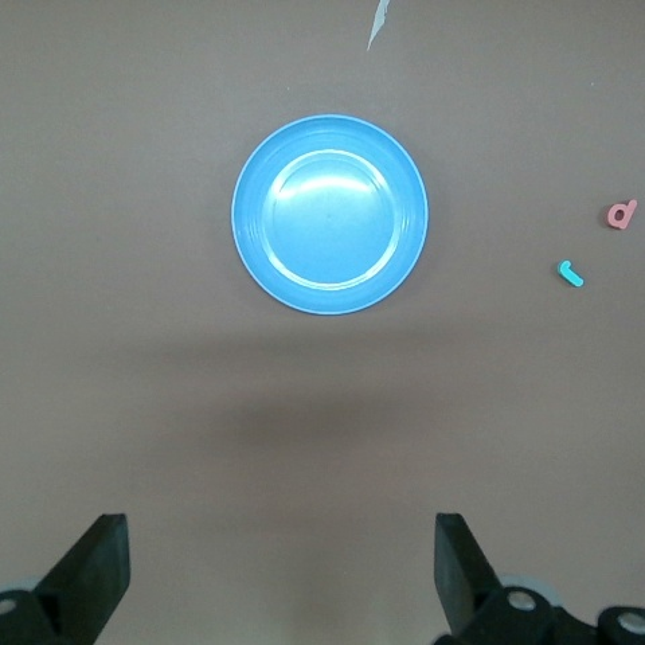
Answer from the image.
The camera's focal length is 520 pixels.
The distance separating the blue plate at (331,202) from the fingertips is 42.0 cm.
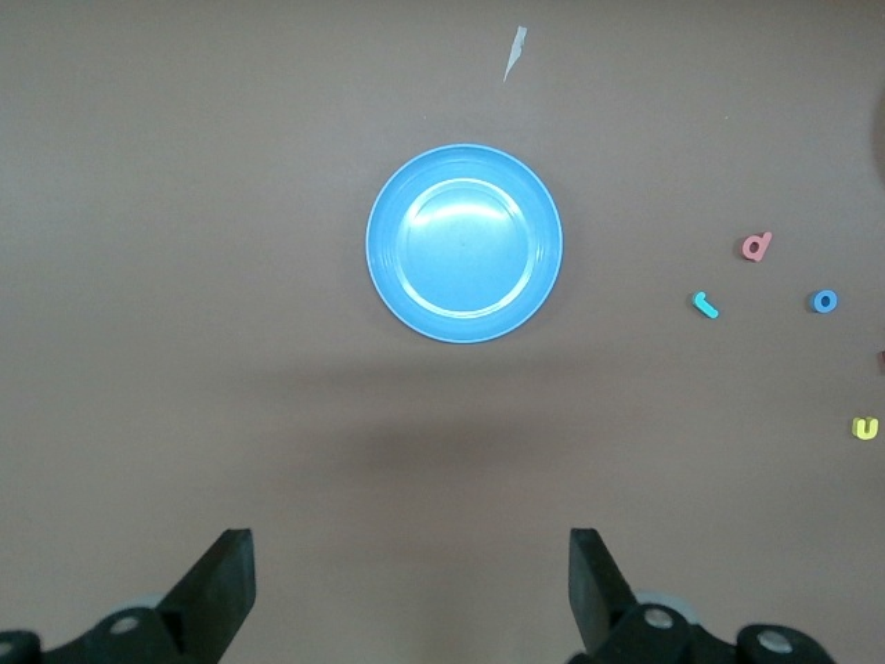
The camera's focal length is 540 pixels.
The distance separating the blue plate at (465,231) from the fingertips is 42.6 cm.
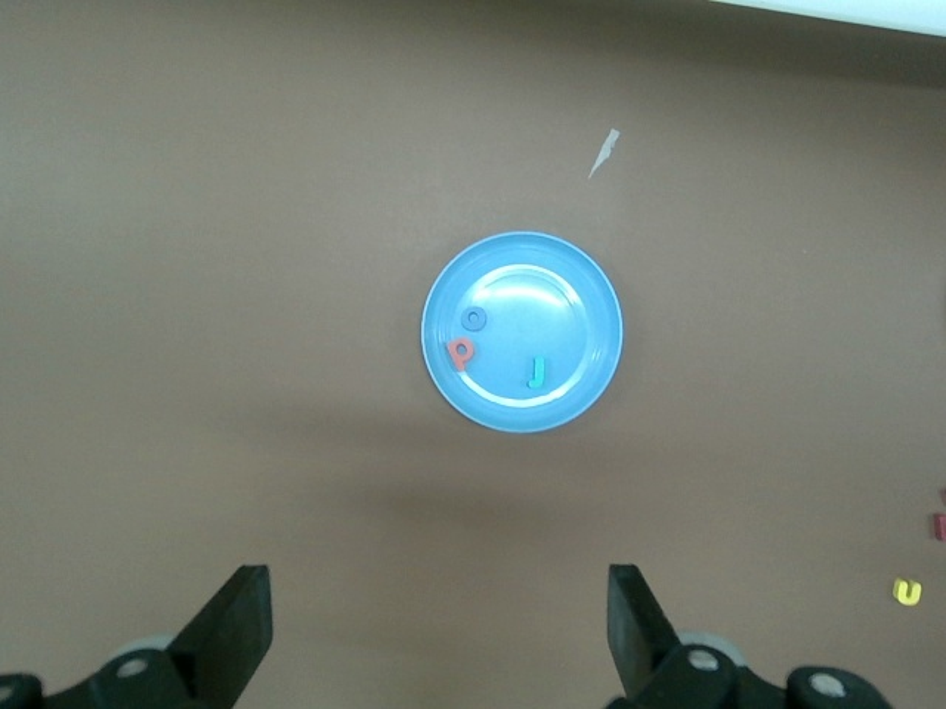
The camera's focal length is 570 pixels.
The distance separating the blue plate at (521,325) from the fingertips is 42.9 cm.
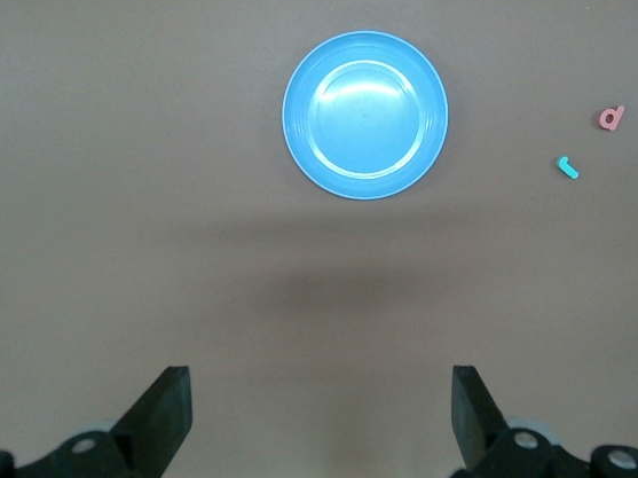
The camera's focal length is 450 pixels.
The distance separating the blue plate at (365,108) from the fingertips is 42.2 cm.
